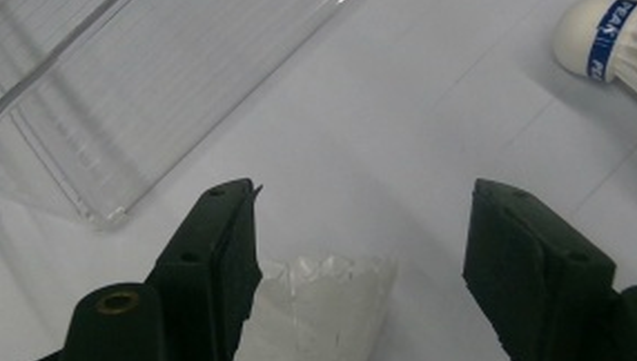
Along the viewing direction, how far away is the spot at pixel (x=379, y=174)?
Approximately 7.0 inches.
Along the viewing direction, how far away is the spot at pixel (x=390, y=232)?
Approximately 6.7 inches.
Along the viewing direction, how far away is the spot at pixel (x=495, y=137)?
Approximately 6.8 inches.
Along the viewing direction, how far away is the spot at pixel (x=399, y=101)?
Approximately 7.3 inches.
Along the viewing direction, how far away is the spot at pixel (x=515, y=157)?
Approximately 6.6 inches.
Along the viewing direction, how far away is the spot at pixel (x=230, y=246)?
Approximately 3.2 inches.
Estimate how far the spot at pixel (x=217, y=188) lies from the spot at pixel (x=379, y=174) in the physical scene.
Approximately 3.4 inches.
